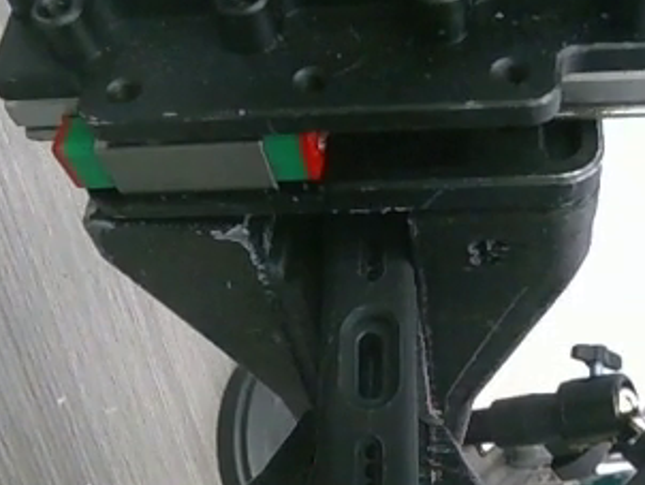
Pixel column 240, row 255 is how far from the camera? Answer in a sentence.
It's about 104 mm away.

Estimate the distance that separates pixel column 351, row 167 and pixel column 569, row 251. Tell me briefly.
approx 28 mm

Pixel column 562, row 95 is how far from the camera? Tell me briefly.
Somewhere near 87 mm.

